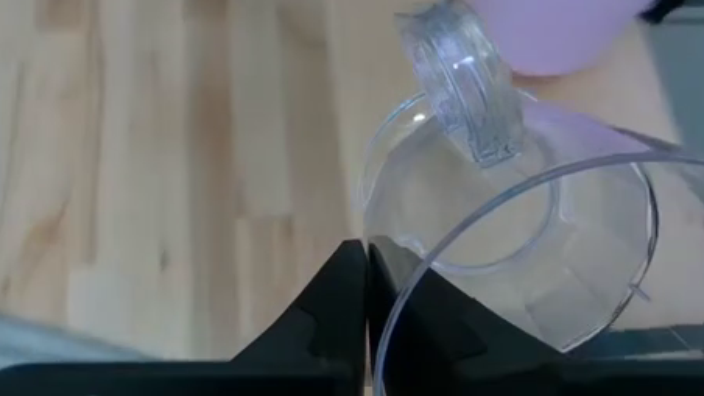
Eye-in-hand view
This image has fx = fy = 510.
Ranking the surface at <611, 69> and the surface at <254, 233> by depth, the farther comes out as the surface at <254, 233>.
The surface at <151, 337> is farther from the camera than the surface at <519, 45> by 10 cm.
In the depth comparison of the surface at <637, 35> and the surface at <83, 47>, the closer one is the surface at <637, 35>.
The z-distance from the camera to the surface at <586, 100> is 30 cm.
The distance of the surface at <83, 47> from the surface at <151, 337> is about 26 cm.
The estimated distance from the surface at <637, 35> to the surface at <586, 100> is 6 cm.
